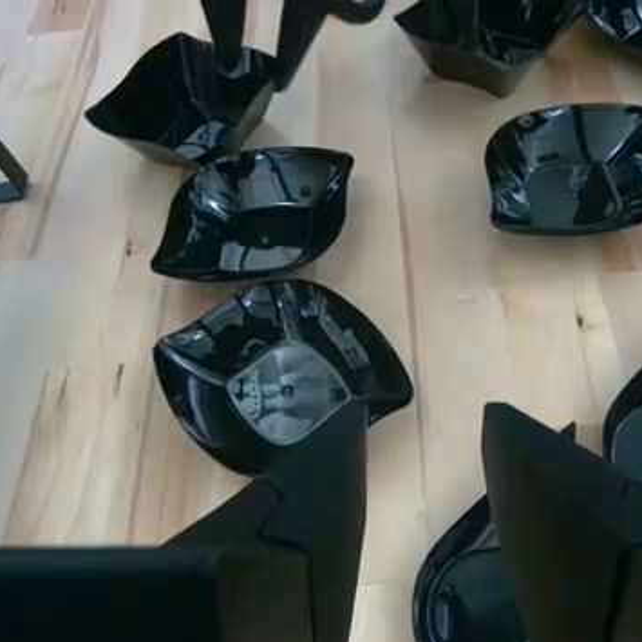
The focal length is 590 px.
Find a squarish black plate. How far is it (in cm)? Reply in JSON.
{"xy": [259, 207], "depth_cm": 29.1}
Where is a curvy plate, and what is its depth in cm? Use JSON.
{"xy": [581, 163], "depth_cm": 29.1}
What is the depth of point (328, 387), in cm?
23.9
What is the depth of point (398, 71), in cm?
36.9
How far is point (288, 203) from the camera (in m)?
0.290
